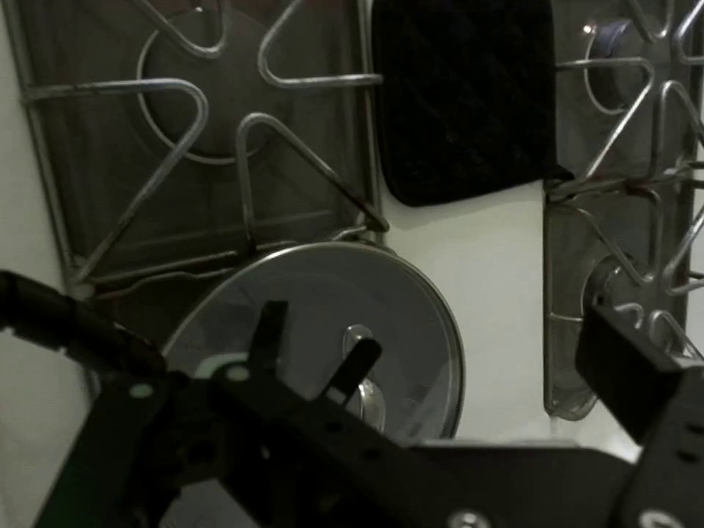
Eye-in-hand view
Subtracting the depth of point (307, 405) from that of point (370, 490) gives -0.021 m.
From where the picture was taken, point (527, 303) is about 0.499 m away.
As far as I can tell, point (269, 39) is 0.331 m from the camera.
